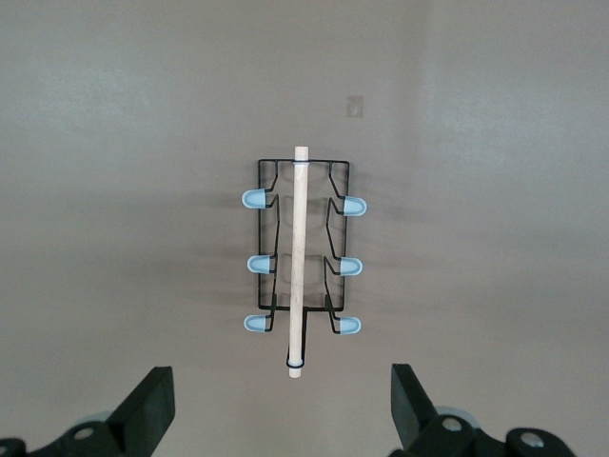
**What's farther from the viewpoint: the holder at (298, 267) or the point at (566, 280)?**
Looks like the point at (566, 280).

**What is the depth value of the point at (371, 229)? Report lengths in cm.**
I'd say 55.1cm.

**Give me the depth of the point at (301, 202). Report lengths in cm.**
Around 37.0cm.

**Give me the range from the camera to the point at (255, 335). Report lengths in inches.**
The point at (255, 335) sits about 23.1in away.

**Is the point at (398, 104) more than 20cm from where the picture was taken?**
Yes

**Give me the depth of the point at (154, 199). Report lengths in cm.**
Estimated at 54.7cm.

